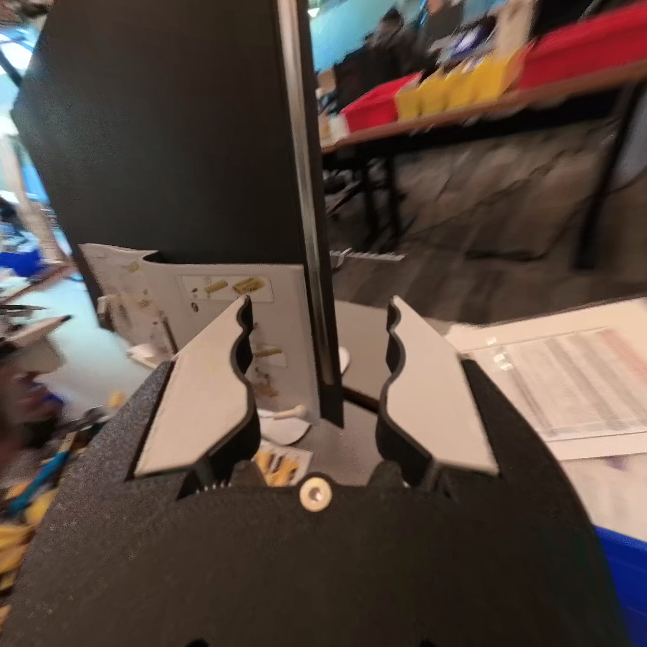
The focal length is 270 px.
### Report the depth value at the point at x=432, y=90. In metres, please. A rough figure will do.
Roughly 1.12 metres from the viewpoint.

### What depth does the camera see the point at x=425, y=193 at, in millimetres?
2395 millimetres, roughly.

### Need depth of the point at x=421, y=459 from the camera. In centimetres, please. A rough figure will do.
Close to 6 centimetres.

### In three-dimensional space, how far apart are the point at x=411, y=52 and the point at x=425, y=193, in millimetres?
Around 1287 millimetres, point to point.

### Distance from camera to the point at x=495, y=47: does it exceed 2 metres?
Nope.

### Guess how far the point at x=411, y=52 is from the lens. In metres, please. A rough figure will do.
I'd estimate 2.42 metres.

